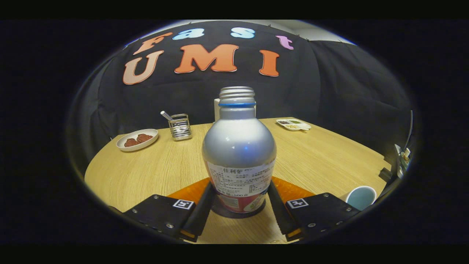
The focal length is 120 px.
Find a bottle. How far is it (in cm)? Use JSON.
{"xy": [238, 145], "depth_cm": 7.9}
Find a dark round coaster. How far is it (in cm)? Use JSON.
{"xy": [222, 213], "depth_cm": 13.0}
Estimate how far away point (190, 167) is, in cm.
23.6
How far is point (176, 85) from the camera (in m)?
0.48
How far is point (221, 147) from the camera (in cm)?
8.0
